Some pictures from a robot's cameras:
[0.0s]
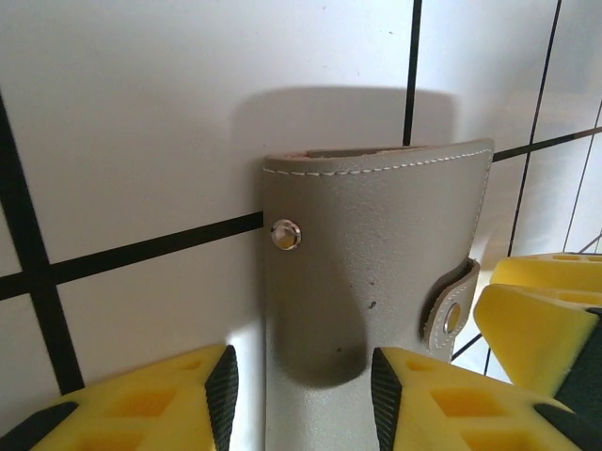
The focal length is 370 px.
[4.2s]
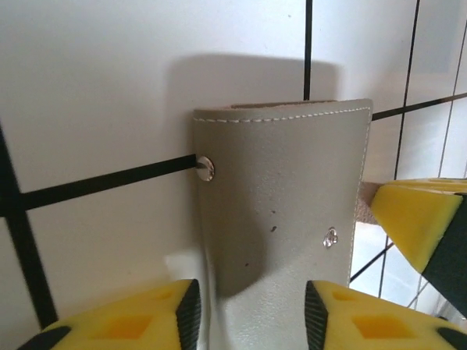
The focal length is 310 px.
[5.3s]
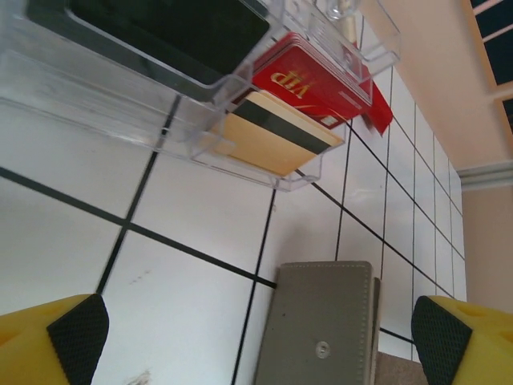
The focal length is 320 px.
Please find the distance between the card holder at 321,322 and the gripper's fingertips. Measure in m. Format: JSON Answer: {"value_m": 0.116}
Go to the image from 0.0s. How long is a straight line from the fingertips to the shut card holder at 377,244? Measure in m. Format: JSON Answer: {"value_m": 0.036}
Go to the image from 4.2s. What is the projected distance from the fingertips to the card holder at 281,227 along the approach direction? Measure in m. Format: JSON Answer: {"value_m": 0.013}
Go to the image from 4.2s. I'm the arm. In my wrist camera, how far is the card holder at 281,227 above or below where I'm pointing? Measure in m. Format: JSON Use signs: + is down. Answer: {"down_m": -0.016}
